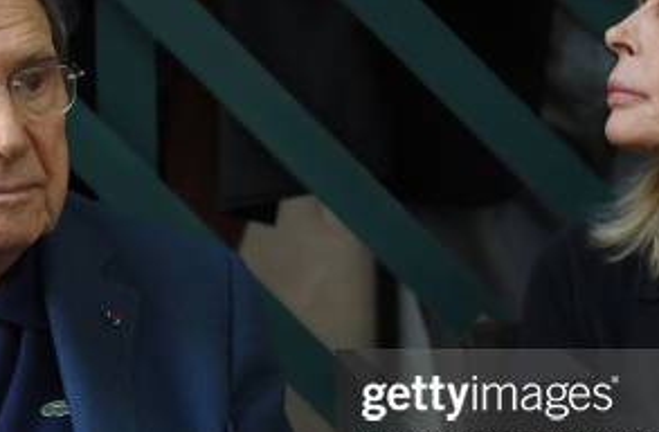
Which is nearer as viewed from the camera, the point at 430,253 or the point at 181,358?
the point at 181,358

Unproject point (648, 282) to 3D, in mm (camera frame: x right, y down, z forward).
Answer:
(404, 84, 5220)

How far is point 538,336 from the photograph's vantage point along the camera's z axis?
207 inches

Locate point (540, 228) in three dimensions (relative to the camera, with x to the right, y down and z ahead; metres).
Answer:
(0.34, 0.02, 6.68)

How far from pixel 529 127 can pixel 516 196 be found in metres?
0.73

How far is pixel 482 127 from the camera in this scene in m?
5.87

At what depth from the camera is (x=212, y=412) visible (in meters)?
4.69

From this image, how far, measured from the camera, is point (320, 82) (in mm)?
6025

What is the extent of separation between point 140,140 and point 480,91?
0.49m

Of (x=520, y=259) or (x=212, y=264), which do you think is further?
(x=520, y=259)

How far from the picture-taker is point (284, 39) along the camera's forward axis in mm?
6008

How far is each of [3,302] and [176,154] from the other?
187 centimetres

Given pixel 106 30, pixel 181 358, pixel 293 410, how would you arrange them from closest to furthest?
1. pixel 181 358
2. pixel 106 30
3. pixel 293 410

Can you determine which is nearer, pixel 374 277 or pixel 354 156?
pixel 354 156

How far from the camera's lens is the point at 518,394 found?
5.21 m

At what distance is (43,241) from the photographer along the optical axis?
4820 millimetres

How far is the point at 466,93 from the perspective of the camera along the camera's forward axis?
230 inches

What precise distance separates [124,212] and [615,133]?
0.79 metres

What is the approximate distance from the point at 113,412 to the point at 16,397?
11 centimetres

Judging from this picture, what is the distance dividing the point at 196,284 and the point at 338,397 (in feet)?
3.19

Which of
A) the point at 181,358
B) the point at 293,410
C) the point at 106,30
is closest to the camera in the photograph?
the point at 181,358

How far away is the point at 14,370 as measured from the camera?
465 cm

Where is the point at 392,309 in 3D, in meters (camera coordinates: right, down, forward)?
(0.14, 0.21, 9.04)
